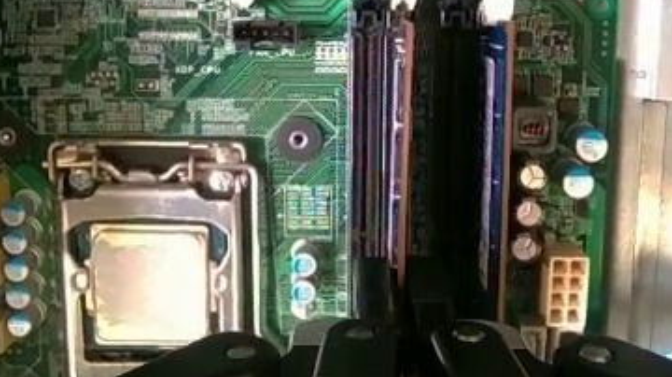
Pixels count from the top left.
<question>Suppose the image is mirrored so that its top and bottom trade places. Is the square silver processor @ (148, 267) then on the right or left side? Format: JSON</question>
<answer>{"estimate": "left"}</answer>
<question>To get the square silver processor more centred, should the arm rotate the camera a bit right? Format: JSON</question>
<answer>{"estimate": "no"}</answer>
